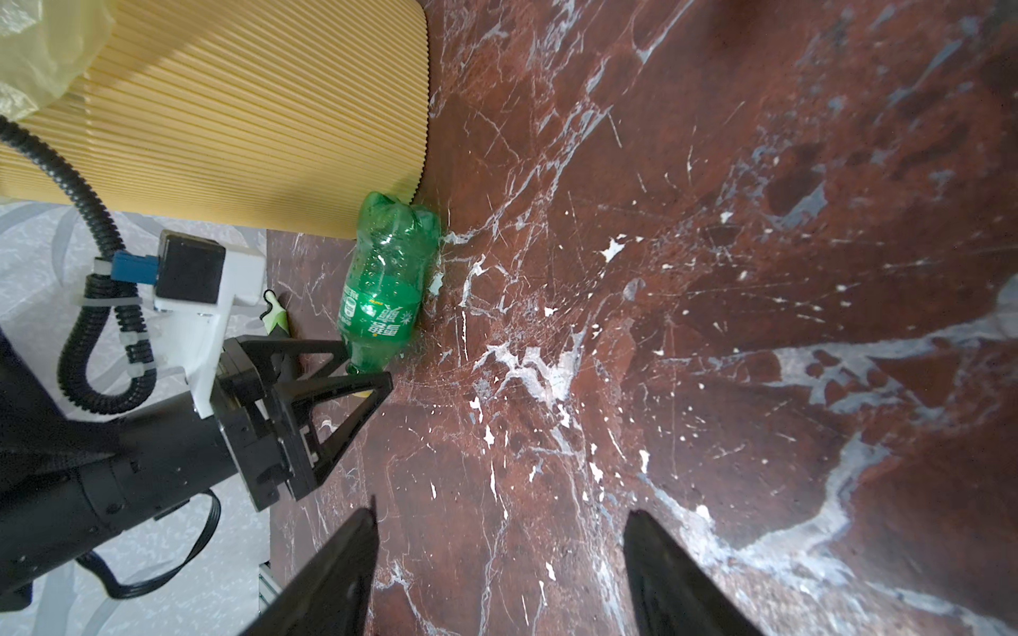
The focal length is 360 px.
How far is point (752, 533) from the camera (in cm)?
14.2
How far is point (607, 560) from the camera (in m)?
0.184
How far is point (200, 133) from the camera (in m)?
0.209
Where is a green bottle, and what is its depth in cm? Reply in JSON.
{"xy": [397, 230], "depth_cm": 26.8}
